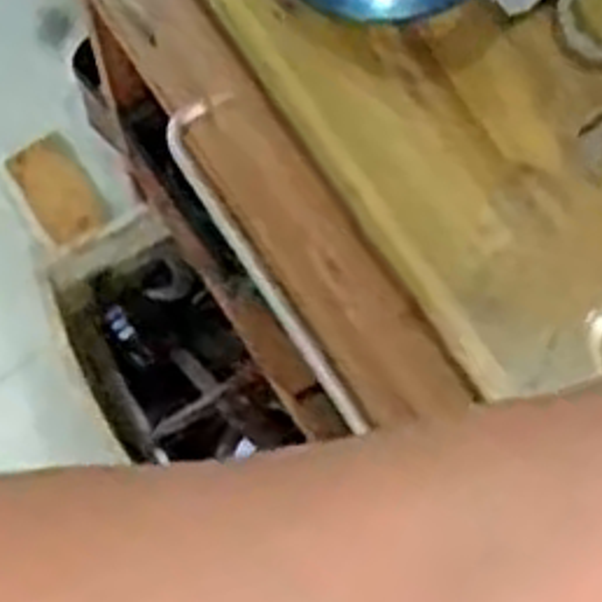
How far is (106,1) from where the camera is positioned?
0.81m

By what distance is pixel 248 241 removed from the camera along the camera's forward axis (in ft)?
2.42

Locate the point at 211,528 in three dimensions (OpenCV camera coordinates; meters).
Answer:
(-0.012, 0.031, 0.200)

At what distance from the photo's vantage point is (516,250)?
608 millimetres

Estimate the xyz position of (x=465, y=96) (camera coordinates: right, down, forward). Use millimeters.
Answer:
(68, -85, 611)

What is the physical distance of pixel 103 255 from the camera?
1.20 m

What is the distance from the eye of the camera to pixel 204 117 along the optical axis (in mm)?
739

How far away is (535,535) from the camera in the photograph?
175mm

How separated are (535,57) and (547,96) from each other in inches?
0.71

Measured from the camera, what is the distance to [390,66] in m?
0.62

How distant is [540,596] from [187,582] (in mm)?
48

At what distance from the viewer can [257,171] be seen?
0.72 meters

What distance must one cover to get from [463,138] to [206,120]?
0.17 metres

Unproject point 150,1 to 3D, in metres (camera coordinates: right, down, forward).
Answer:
(-0.078, -0.155, 0.757)

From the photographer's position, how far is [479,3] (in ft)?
2.02
